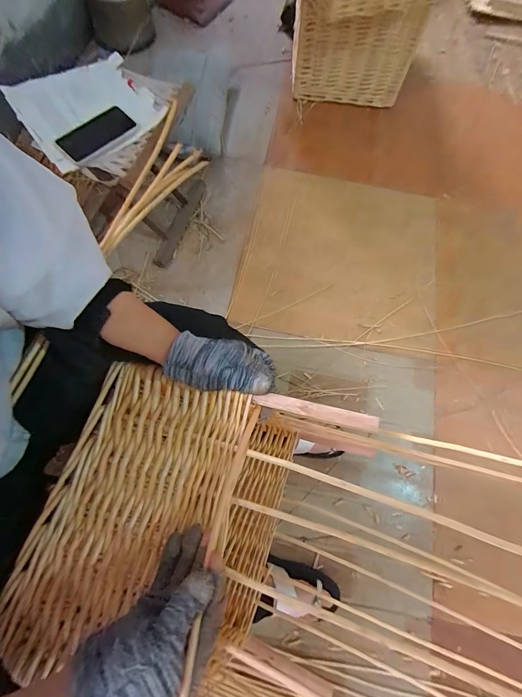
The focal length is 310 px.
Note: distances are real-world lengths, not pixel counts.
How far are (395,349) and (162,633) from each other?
0.793 metres

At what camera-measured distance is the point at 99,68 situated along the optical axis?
26.36 inches

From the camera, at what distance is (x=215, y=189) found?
0.979 m

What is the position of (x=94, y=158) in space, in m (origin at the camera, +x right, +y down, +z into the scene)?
(-0.337, -0.384, 0.631)

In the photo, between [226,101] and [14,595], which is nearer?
[14,595]

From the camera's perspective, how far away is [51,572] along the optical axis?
1.065 ft

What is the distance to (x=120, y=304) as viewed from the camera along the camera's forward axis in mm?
335

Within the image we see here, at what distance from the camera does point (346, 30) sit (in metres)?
0.871

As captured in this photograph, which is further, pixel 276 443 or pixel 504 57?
pixel 504 57

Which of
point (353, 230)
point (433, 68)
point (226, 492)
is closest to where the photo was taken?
point (226, 492)

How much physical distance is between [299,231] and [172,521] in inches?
31.83

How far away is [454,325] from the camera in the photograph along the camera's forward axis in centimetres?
88.4

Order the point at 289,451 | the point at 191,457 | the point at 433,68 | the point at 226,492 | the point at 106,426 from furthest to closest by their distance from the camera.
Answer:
the point at 433,68
the point at 289,451
the point at 106,426
the point at 191,457
the point at 226,492

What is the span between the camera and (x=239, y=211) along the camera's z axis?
96.2 centimetres

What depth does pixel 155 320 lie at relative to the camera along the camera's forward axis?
352 mm

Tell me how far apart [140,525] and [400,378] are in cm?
71.6

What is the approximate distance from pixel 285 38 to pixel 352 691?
1.930 meters

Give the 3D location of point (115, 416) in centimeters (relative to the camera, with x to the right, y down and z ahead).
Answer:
(-17.4, 8.2, 37.5)

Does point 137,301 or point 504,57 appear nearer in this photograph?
point 137,301

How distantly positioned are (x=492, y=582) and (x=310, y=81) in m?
1.477

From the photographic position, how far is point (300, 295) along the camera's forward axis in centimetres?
85.8

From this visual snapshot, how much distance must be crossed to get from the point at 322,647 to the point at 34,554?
634 millimetres

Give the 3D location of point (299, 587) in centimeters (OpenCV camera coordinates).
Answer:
(7.9, 48.9, 64.0)
